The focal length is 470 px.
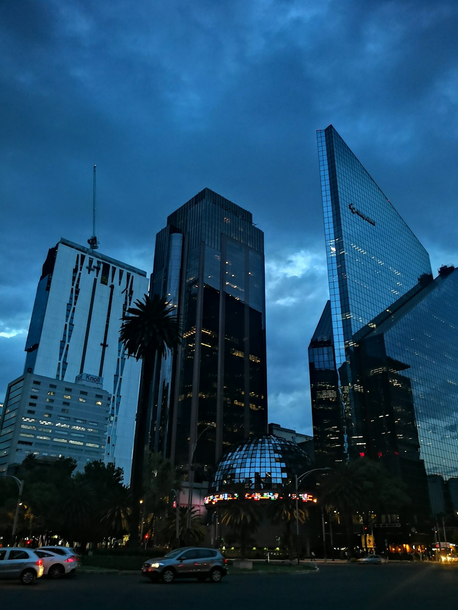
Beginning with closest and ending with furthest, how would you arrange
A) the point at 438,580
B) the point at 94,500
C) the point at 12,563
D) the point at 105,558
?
the point at 12,563, the point at 438,580, the point at 105,558, the point at 94,500

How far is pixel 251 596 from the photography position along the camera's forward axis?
68.2 ft

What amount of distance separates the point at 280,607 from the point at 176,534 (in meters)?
58.7

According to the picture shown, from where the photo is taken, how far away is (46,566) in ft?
99.3

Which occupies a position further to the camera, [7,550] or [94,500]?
[94,500]

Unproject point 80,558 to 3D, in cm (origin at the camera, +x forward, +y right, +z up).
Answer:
(4403, -1378, -2349)

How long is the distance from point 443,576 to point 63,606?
29890mm

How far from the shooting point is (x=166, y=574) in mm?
28234

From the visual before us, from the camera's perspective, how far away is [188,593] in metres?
21.7

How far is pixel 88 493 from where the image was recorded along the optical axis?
249 ft

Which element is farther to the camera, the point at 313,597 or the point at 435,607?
the point at 313,597

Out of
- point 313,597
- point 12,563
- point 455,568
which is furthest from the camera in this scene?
point 455,568

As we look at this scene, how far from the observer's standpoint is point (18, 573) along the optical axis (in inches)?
999

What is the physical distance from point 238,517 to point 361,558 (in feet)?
69.9

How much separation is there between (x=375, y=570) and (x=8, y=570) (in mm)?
33564

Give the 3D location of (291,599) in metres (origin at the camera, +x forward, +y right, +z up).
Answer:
(19.22, 2.51, -11.94)

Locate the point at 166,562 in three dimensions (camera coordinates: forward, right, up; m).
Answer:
(28.45, -3.77, -15.45)

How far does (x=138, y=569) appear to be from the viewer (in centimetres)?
3812

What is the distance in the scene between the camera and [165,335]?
193ft

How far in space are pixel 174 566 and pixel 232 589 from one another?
5.75 metres

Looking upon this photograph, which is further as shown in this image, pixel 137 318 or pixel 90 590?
pixel 137 318

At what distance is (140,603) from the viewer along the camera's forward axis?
57.2 feet

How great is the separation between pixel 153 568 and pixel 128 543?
2258 centimetres
